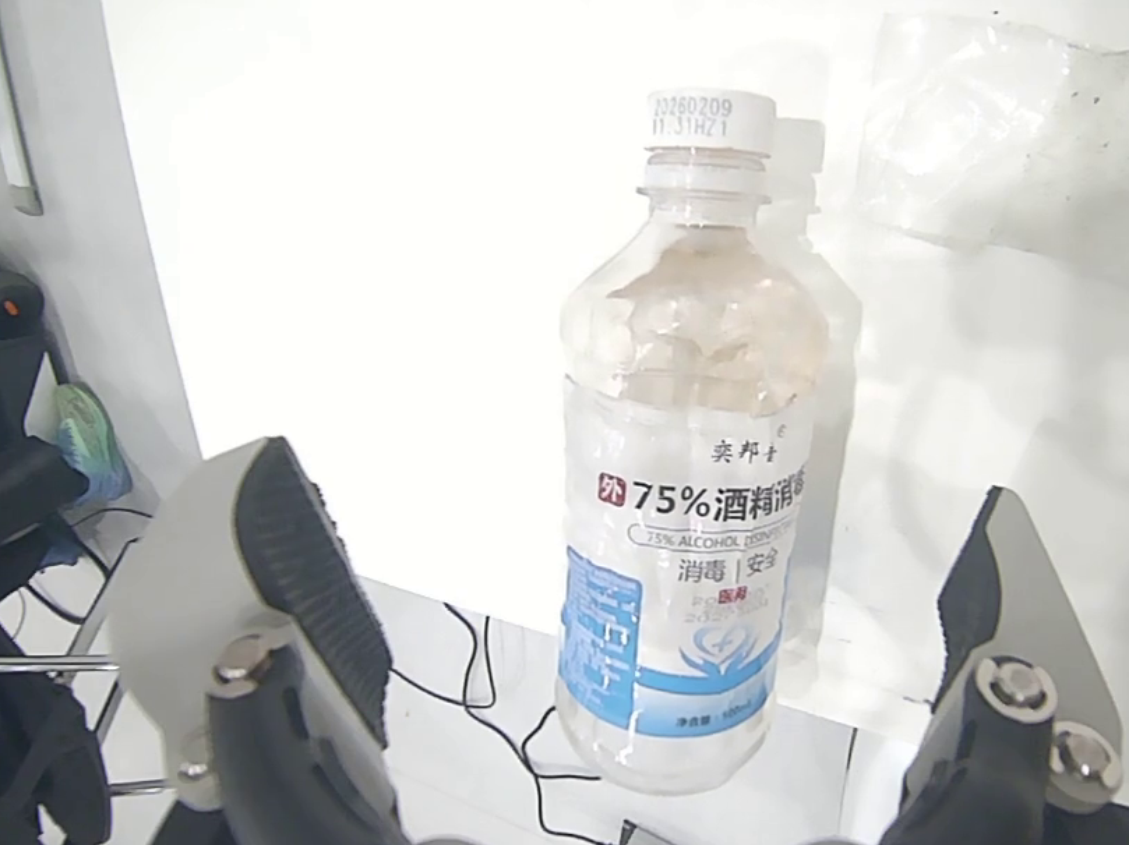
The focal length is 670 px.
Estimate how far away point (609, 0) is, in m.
0.176
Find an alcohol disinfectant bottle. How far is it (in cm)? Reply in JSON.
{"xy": [692, 444], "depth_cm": 14.8}
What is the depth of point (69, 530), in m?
1.648
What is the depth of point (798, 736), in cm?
98.7
